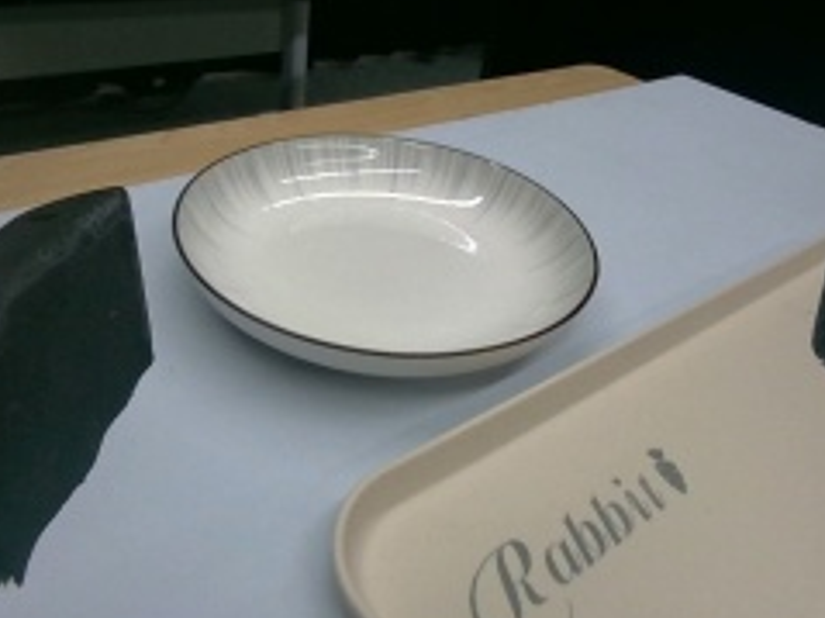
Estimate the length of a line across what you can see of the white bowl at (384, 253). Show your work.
Actual size ≈ 17.3 cm
Edge pixels: (184, 255), (595, 255)
Size in the image = 595 - 184 = 411 px
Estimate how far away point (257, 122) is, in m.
0.533
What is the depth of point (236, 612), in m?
0.196
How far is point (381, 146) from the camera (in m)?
0.396
